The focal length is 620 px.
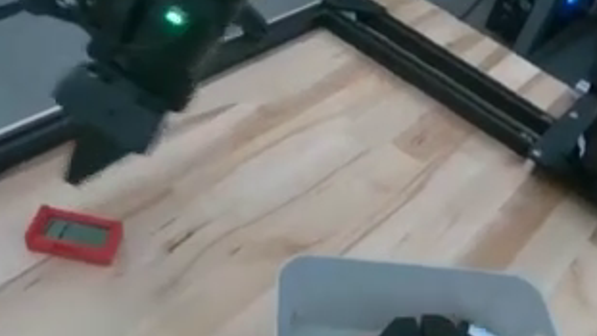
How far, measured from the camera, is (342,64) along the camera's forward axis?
749 millimetres

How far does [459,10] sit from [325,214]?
2.34 meters

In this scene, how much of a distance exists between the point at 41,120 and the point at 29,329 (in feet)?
0.66

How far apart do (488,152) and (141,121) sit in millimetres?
440

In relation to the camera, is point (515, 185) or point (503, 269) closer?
point (503, 269)

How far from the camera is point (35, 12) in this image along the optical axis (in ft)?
1.27

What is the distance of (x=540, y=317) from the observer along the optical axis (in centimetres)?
42.0

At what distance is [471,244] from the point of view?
0.57m

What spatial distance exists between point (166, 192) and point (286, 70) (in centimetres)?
23.5

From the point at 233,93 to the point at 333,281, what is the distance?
296mm

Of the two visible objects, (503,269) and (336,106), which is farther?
(336,106)

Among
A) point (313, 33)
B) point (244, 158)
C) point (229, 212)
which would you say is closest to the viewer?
point (229, 212)

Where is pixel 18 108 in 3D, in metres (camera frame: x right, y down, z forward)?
(-0.783, -0.161, 1.869)

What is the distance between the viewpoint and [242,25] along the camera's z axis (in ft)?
2.37

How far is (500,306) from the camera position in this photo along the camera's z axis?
447 millimetres

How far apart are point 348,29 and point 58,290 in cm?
47.3

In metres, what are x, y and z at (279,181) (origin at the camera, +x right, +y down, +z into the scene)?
(-0.016, 0.014, 0.585)

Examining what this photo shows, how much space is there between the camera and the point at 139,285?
0.48m

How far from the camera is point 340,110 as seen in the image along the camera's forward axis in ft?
2.24

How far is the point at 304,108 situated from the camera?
67.3 centimetres

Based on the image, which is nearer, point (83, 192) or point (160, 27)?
point (160, 27)

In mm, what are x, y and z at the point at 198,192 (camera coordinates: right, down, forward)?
(-86, 23, 558)

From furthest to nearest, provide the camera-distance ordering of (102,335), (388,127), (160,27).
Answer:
(388,127), (102,335), (160,27)
